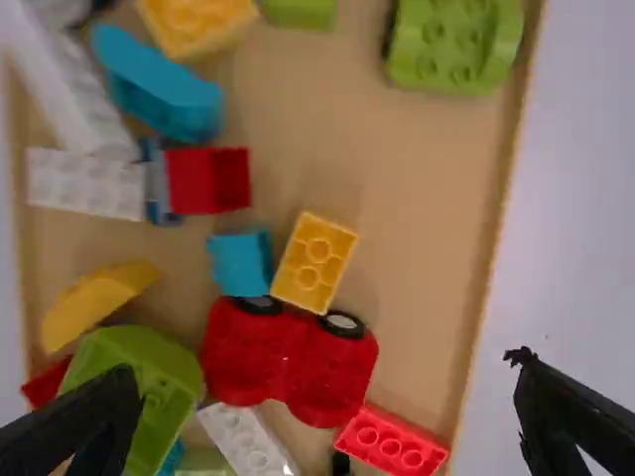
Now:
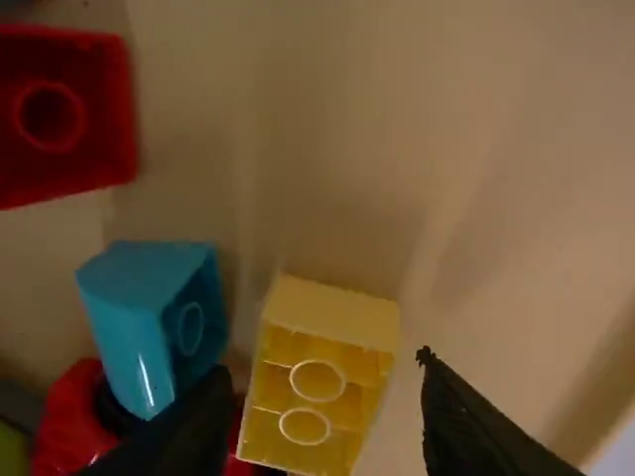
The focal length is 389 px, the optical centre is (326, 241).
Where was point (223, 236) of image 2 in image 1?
[286, 229]
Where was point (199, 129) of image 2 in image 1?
[272, 181]
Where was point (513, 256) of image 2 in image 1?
[419, 215]
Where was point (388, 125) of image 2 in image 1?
[352, 166]
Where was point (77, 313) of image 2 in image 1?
[210, 288]
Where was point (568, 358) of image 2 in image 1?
[461, 263]
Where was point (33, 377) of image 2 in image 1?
[181, 336]
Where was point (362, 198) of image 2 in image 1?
[347, 200]
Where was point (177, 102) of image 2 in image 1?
[262, 171]
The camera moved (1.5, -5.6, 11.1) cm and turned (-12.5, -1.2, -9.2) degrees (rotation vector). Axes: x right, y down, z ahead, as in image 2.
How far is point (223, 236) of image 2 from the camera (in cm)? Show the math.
Same point in image 1: (286, 229)
Lens distortion: small
Without the rotation = (286, 229) rotated by (12.5, 1.2, 9.2) degrees = (303, 137)
Shift in y = 137 − 236 = -99 px
Pixels from centre = 137 − 241 = -104 px
Depth = (focal length × move down − pixels from centre × move ahead) / shift = (389 × (-5.6) − (-104) × 11.1) / (-99) = (-2178.4 − (-1154.4)) / (-99) = -1024 / (-99) = 10.3 cm
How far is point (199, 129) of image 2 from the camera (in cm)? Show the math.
Same point in image 1: (272, 181)
Lens distortion: small
Without the rotation = (272, 181) rotated by (12.5, 1.2, 9.2) degrees = (295, 82)
Shift in x = 295 − 199 = 96 px
Pixels from centre = 295 − 326 = -31 px
Depth = (focal length × move right − pixels from centre × move ahead) / shift = (389 × 1.5 − (-31) × 11.1) / 96 = (583.5 − (-344.1)) / 96 = 927.6 / 96 = 9.7 cm
